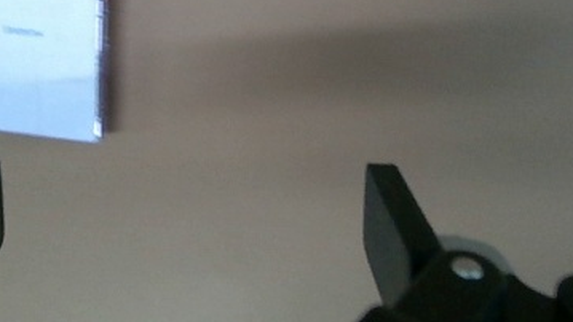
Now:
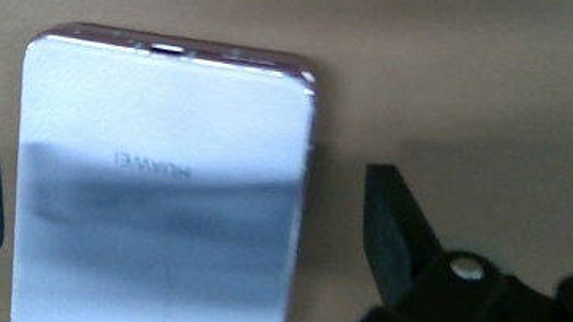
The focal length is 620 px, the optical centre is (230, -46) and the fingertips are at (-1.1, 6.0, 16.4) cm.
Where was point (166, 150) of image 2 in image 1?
[30, 23]
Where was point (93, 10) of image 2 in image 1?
out of view
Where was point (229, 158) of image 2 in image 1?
[60, 26]
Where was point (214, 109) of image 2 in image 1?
[51, 1]
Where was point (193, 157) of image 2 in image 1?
[44, 26]
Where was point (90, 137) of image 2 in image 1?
out of view
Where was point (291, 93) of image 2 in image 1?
out of view
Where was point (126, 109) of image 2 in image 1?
[8, 4]
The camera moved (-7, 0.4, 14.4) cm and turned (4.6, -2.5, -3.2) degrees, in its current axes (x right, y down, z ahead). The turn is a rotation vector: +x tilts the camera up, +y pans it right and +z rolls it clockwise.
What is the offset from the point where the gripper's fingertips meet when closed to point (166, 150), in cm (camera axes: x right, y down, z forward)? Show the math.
Match in image 1: (30, 23)
Lens distortion: small
With the camera's turn undone = (30, 23) rotated by (-4.6, 2.5, 3.2) degrees = (52, 62)
Shift in x = 52 − 166 = -114 px
Pixels from centre = 52 − 230 = -178 px
Depth = (focal length × move right − pixels from centre × move ahead) / shift = (620 × (-7) − (-178) × 14.4) / (-114) = (-4340 − (-2563.2)) / (-114) = -1776.8 / (-114) = 15.6 cm
Right of the camera = (x − centre x) × depth / focal length = (166 − 230) × 15.6 / 620 = -1.6 cm
Down from the camera = (y − centre y) × depth / focal length = (150 − (-46)) × 15.6 / 620 = 4.9 cm
From the fingertips = (right, down, depth) − fingertips = (-1.6, 4.9, 15.6) − (-1.1, 6.0, 16.4) = (-0.5, -1.1, -0.8) cm
Between the fingers? maybe
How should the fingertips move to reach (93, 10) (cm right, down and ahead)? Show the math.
Match in image 1: out of view, so can't triangulate
Depth by eye ≈ 16.8 cm
Right of the camera = (x − centre x) × depth / focal length = (93 − 230) × 16.8 / 620 = -3.7 cm
Down from the camera = (y − centre y) × depth / focal length = (10 − (-46)) × 16.8 / 620 = 1.5 cm
From the fingertips = (right, down, depth) − fingertips = (-3.7, 1.5, 16.8) − (-1.1, 6.0, 16.4) = (-2.6, -4.5, 0.4) cm
Between the fingers? no
